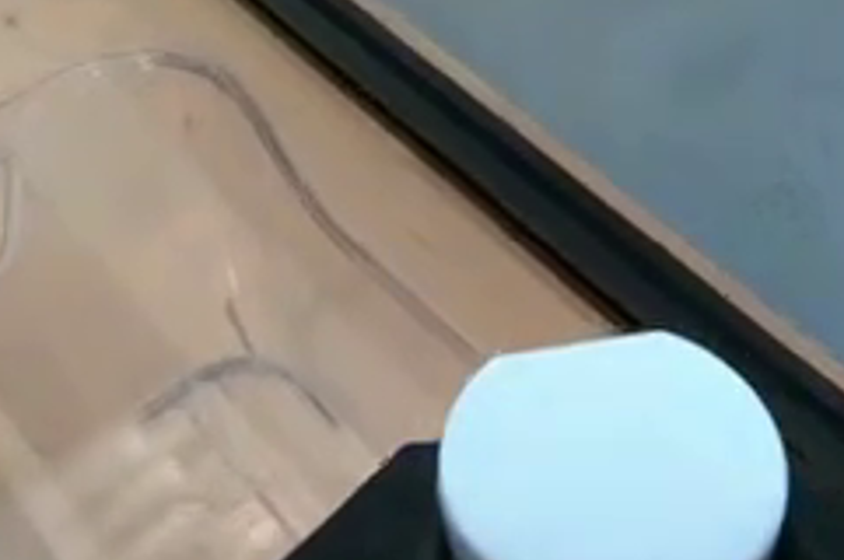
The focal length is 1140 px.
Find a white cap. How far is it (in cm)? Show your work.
Location: (614, 463)
Edge pixels: (456, 558), (781, 504)
Span in pixels = √((781 - 456)² + (558 - 504)²) = 329 px
True span ≈ 2.5 cm
Distance = focal length · true span / span in pixels = 1140 · 2.5 / 329 = 8.7 cm
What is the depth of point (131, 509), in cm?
30.6
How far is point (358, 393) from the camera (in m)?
0.32
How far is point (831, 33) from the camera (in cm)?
158.4
